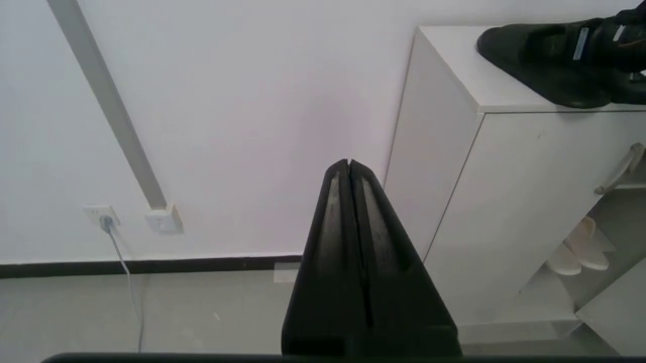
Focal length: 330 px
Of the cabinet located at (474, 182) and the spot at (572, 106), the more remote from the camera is the cabinet located at (474, 182).
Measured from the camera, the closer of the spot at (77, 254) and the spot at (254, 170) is the spot at (254, 170).
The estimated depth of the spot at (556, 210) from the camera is 0.509 meters.
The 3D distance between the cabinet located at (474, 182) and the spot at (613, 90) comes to 0.180 meters.
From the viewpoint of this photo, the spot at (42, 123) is 0.669 meters away.
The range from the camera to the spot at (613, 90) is 0.382 meters.
